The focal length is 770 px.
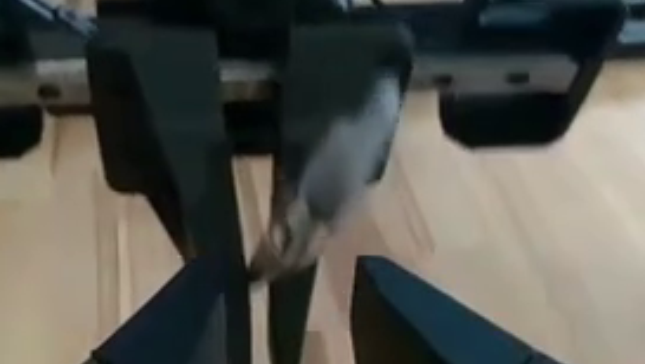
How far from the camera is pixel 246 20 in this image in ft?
0.597

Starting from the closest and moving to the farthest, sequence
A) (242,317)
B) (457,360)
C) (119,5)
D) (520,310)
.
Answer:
(457,360), (242,317), (119,5), (520,310)

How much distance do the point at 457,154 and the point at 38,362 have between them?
0.301m

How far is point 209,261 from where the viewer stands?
0.102 metres

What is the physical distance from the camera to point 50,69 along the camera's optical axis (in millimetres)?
185

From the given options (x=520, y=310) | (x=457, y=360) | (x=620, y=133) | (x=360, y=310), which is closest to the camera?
(x=457, y=360)

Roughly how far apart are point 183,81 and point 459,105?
0.292ft

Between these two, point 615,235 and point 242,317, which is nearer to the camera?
point 242,317

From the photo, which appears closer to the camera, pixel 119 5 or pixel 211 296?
pixel 211 296

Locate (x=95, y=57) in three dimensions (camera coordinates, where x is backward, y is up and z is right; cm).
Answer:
(-16.6, 2.8, -5.1)

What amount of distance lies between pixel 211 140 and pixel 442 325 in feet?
0.299

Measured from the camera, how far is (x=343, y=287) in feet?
1.452

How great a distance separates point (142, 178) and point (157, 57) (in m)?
0.036

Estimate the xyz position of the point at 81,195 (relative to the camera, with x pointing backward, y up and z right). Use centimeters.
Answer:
(-46.9, -0.8, -15.3)

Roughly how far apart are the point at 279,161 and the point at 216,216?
0.020 m

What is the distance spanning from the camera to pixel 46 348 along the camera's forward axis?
0.390 m

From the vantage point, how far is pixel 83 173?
19.03 inches

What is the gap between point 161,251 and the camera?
0.445m

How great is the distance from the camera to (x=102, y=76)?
16.9 cm

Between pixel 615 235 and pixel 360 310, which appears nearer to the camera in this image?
pixel 360 310

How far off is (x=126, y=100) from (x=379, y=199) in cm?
33.5

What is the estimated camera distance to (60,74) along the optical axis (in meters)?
0.186

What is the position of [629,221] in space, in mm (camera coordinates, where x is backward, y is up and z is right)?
(-505, -24, 188)
